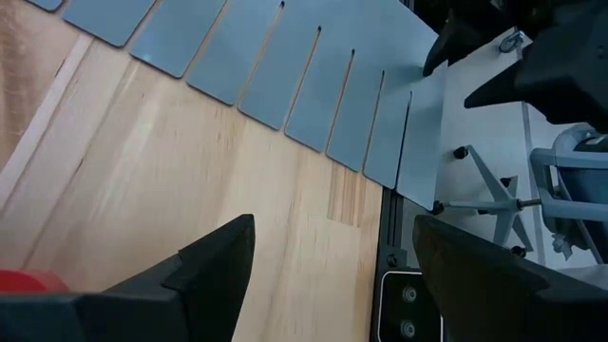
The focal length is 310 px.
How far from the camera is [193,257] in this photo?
0.072m

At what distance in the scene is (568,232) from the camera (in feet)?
3.577

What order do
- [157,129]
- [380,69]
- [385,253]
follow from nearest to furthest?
[157,129] → [385,253] → [380,69]

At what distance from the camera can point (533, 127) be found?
6.813 feet

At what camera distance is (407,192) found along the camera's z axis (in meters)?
0.236

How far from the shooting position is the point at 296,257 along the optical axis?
7.14 inches

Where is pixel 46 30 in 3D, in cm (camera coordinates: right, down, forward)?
(-12.7, -7.0, 14.8)

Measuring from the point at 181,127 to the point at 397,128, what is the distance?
0.165 metres

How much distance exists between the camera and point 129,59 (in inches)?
6.45

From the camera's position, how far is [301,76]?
217 millimetres

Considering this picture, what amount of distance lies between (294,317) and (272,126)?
0.374 ft

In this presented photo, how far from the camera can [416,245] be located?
0.104m

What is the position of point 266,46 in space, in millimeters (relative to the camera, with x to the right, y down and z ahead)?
(-27, -87, 209)

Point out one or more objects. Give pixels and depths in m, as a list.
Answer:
- grey slotted panel (284, 77): 0.210 m
- red block (28, 281): 0.115 m

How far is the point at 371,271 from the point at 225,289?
0.145 metres

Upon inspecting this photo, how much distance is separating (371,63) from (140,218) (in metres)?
0.207

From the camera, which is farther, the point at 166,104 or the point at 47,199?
the point at 166,104

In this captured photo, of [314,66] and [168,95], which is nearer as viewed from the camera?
[168,95]
